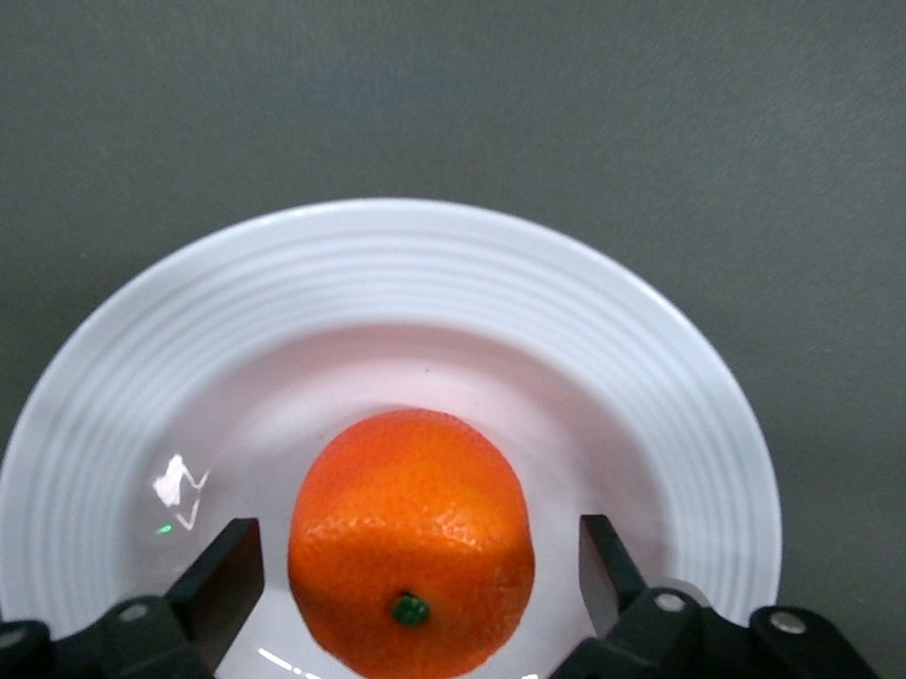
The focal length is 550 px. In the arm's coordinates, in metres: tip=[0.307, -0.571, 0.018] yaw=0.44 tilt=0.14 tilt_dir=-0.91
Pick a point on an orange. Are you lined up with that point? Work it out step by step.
Orange: pixel (411, 538)
Going straight down, the gripper lands at: (422, 552)
Gap right in the picture ≈ -0.001 m
Gap up in the picture ≈ 0.026 m
Picture right, in the arm's axes = (cos(yaw), sin(yaw)) = (cos(0.44), sin(0.44)) = (0.905, 0.426)
Picture up, in the arm's axes = (-sin(yaw), cos(yaw)) = (-0.426, 0.905)
Move = gap right × picture right + gap up × picture up = -0.001 × (0.905, 0.426) + 0.026 × (-0.426, 0.905) = (-0.012, 0.023) m
New position = tip + move = (0.307, -0.571) + (-0.012, 0.023) = (0.295, -0.548) m
Length of the move = √((-0.012)² + 0.023²) = 0.026 m
Lined up (within 0.02 m)? 0.026 ≥ 0.02, so no
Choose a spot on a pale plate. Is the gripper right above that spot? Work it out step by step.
Pale plate: pixel (426, 268)
Going straight down, the gripper lands at: (422, 552)
Gap right in the picture ≈ 0.004 m
Gap up in the picture ≈ 0.084 m
Picture right, in the arm's axes = (cos(yaw), sin(yaw)) = (cos(0.44), sin(0.44)) = (0.905, 0.426)
Picture up, in the arm's axes = (-sin(yaw), cos(yaw)) = (-0.426, 0.905)
Move = gap right × picture right + gap up × picture up = 0.004 × (0.905, 0.426) + 0.084 × (-0.426, 0.905) = (-0.032, 0.078) m
New position = tip + move = (0.307, -0.571) + (-0.032, 0.078) = (0.275, -0.493) m
Length of the move = √((-0.032)² + 0.078²) = 0.084 m
Lined up (within 0.02 m)? 0.084 ≥ 0.02, so no
